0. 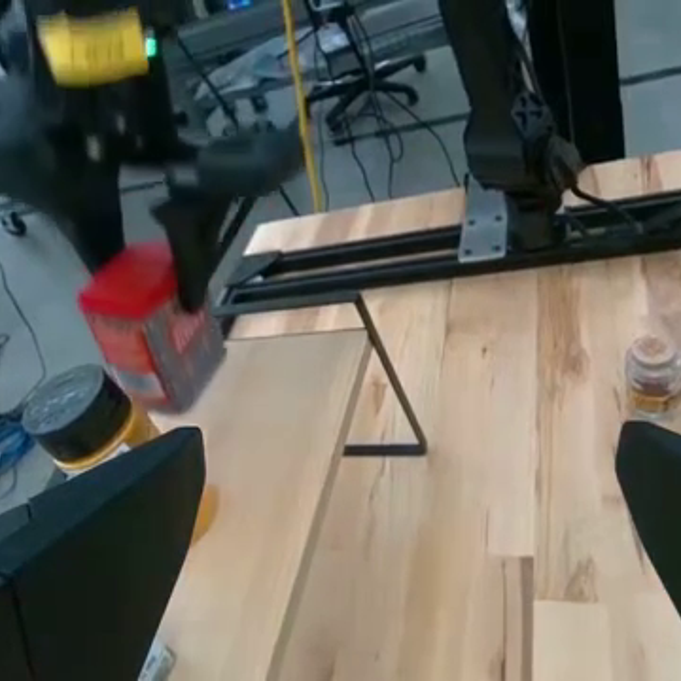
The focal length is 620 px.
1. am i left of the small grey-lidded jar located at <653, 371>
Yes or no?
yes
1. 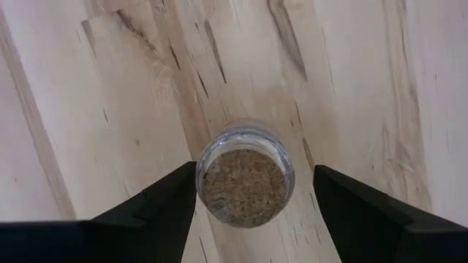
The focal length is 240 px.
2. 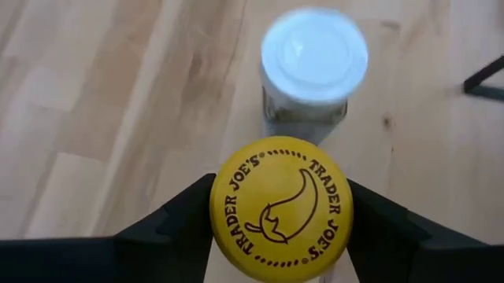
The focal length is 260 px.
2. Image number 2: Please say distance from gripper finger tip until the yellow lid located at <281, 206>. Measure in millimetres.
It measures 29 millimeters.
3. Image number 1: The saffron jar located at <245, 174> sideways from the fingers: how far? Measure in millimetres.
Best guess: 7 millimeters left.
